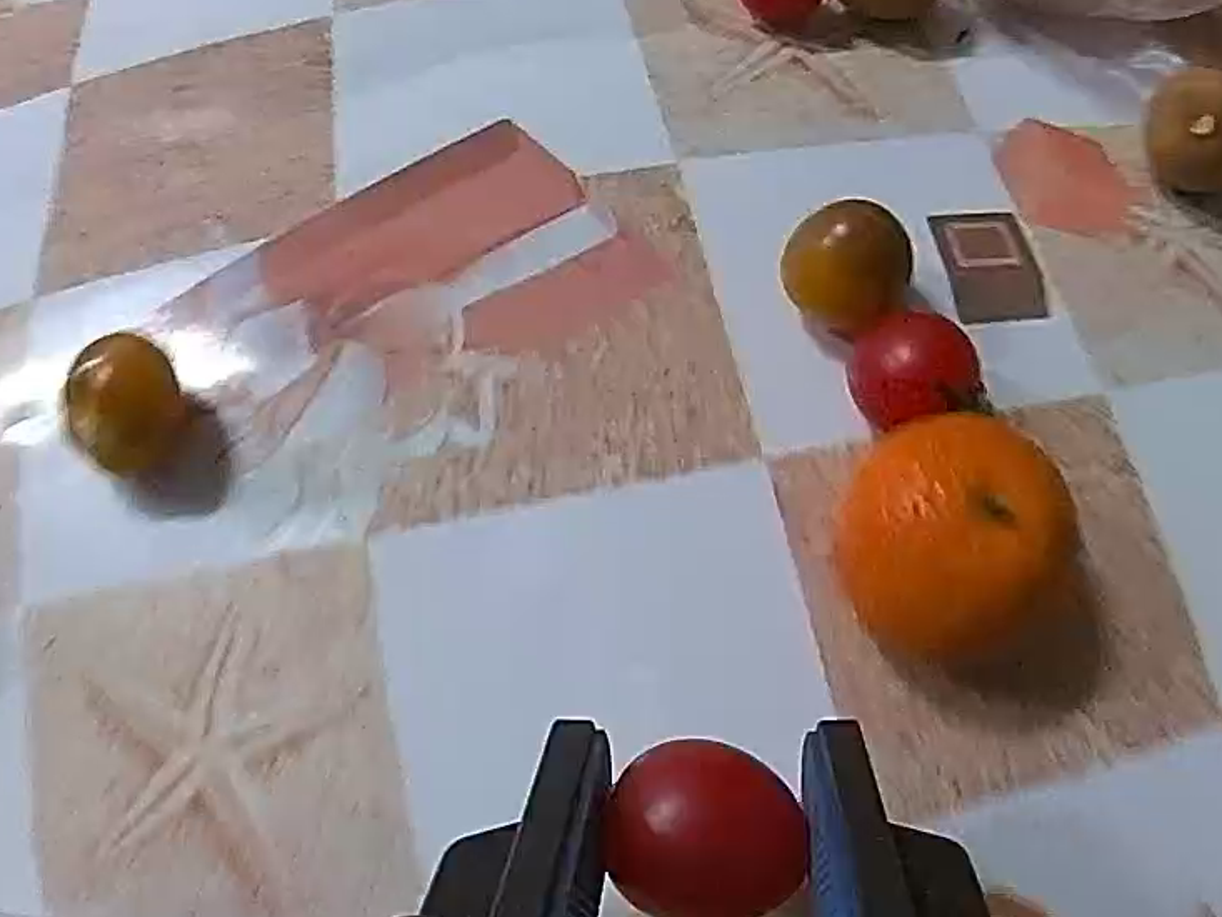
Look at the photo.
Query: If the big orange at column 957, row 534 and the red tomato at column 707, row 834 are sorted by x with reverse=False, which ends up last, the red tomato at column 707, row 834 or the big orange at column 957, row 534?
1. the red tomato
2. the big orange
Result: 2
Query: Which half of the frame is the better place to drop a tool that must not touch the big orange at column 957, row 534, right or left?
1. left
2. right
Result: 1
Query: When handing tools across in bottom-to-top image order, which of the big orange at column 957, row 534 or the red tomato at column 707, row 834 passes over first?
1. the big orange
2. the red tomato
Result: 2
